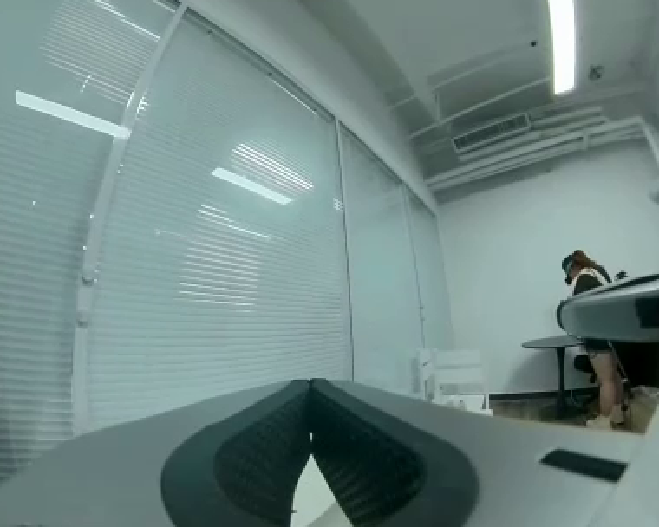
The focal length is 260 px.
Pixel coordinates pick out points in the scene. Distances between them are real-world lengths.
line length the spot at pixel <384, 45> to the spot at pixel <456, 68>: 87 centimetres.
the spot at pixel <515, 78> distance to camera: 231 centimetres.
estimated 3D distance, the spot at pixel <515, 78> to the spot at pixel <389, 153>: 193 centimetres.
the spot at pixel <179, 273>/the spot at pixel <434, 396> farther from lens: The spot at pixel <434, 396>.
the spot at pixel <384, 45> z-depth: 205 centimetres.
